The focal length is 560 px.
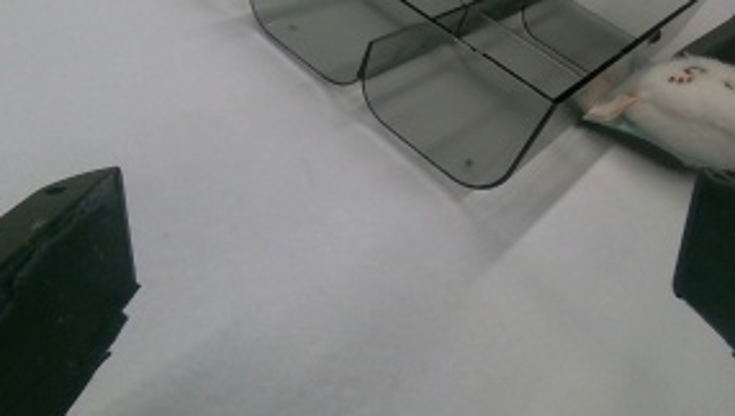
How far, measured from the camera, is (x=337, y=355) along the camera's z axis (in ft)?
0.45

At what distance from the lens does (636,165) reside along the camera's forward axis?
22.8cm

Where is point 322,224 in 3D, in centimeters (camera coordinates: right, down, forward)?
(-1.3, 0.5, 16.1)

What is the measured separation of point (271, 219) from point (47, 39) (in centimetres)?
10.1

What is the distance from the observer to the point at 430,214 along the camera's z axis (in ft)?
0.58

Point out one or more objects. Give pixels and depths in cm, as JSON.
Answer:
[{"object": "box", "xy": [469, 11], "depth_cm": 22.1}, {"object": "toy", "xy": [700, 106], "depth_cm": 21.1}]

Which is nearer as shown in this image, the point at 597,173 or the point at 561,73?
the point at 597,173

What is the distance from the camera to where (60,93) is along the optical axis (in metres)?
0.17

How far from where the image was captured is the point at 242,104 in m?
0.18

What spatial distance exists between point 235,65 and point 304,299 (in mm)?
97

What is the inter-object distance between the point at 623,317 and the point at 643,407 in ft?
0.09

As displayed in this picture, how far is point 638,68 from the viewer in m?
0.23

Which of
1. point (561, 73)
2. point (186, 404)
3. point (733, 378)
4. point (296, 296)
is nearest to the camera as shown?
point (186, 404)

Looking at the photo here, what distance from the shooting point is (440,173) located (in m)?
0.19

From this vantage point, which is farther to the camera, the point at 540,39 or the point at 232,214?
the point at 540,39

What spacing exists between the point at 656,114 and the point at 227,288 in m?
0.17

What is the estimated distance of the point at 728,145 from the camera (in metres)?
0.21

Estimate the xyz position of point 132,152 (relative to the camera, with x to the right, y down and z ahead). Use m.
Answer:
(-0.068, -0.016, 0.158)
